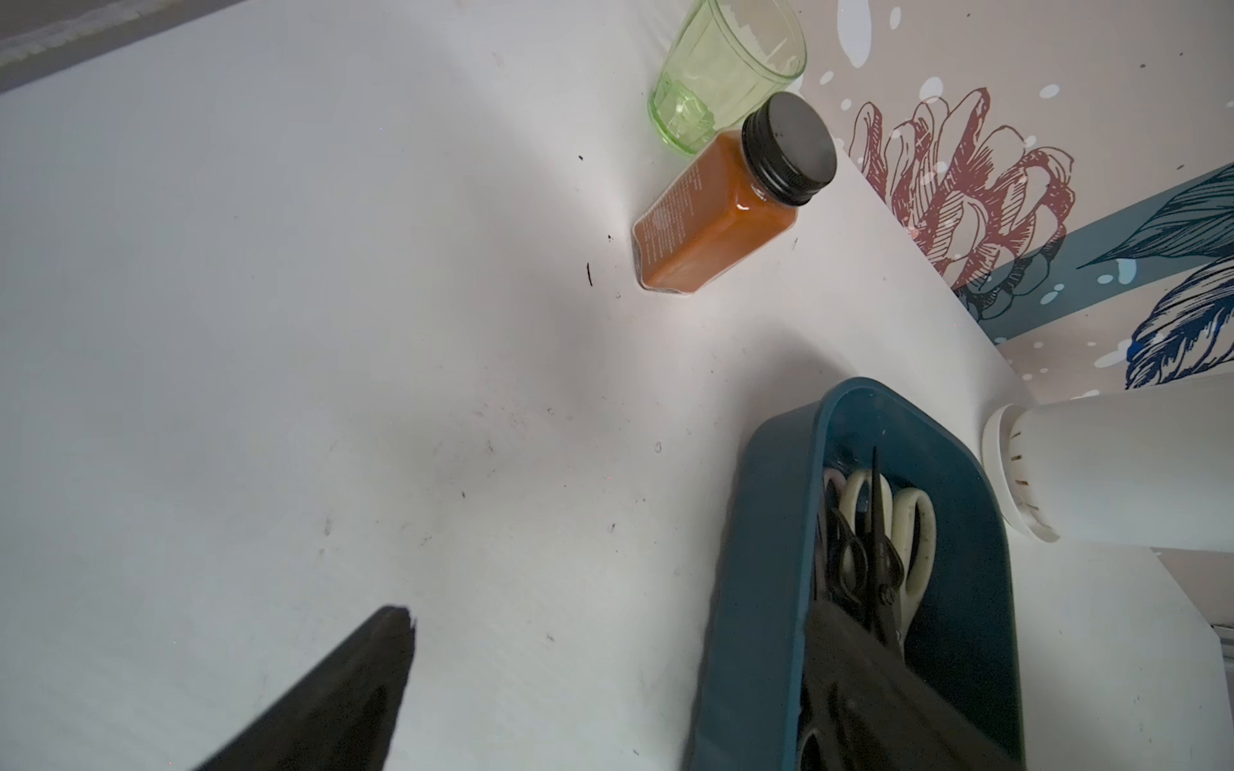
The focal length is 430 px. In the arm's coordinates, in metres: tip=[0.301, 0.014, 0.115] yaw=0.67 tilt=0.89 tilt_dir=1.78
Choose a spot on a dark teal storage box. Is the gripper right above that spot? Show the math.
Dark teal storage box: at (961, 635)
Where the gripper would land: (491, 573)
Offset right in the image ≈ 0.262 m
Offset up in the image ≈ -0.041 m
Image right, in the arm's axes = (cos(yaw), sin(yaw)) = (cos(0.67), sin(0.67)) = (0.784, 0.621)
Image up, in the arm's axes = (-sin(yaw), cos(yaw)) = (-0.621, 0.784)
Move = offset right · image right + offset up · image up = 0.262 · (0.784, 0.621) + (-0.041) · (-0.621, 0.784) = (0.231, 0.131) m
Target = tip + move = (0.301, 0.014) + (0.231, 0.131) = (0.532, 0.145) m
Length of the move = √(0.231² + 0.131²) = 0.266 m
Lined up (within 0.02 m)? 0.266 ≥ 0.02, so no
